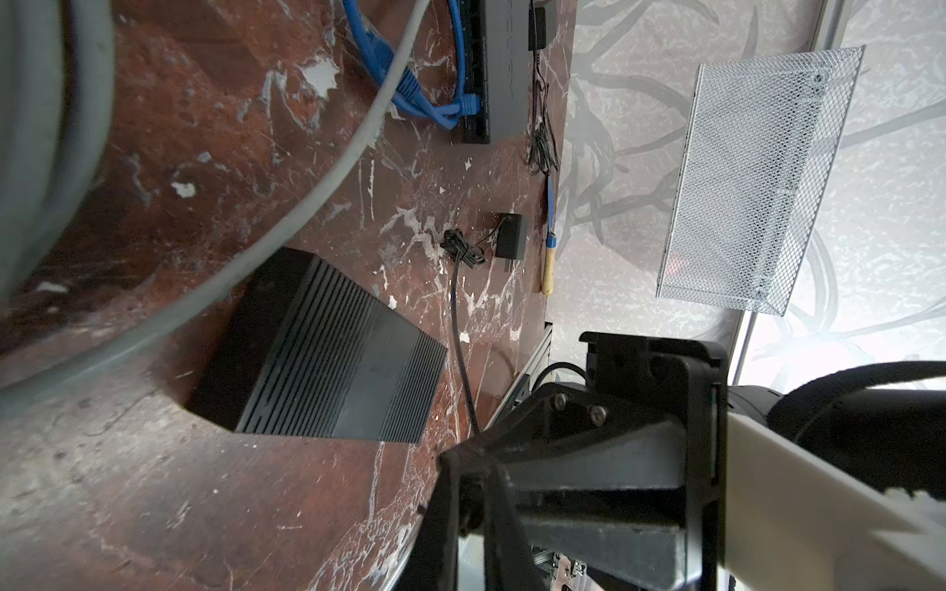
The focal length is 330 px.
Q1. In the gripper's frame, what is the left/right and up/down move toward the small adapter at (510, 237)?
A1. 50 millimetres right / 28 millimetres down.

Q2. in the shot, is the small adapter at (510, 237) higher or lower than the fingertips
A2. Higher.

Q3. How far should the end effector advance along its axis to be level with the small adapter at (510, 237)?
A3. 307 millimetres.

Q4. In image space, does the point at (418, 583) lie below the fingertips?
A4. Yes.

